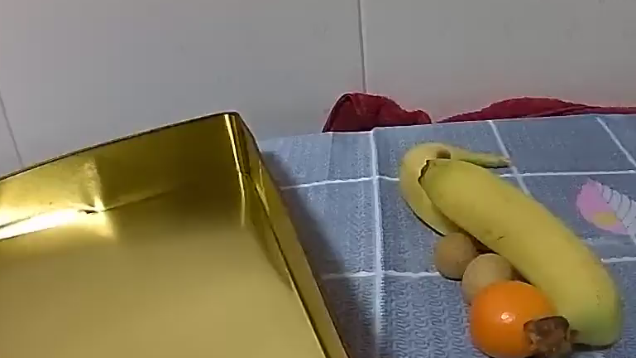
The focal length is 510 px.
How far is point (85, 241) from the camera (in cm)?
32.1
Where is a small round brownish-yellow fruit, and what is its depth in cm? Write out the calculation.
Position in the image: (488, 270)
Edge pixels: (461, 286), (507, 260)
Apparent size = √((507 − 461)² + (286 − 260)²) = 53 px
Actual size ≈ 2.6 cm
Distance = focal length × actual size ÷ apparent size = 510 × 2.6 ÷ 53 = 25.0 cm
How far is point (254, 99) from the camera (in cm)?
44.9
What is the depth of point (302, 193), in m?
0.352
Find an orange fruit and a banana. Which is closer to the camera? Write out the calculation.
Orange fruit: pixel (501, 311), depth ≈ 20.3 cm
Banana: pixel (483, 202), depth ≈ 24.8 cm
Depths: 20.3 < 24.8
Closer: orange fruit
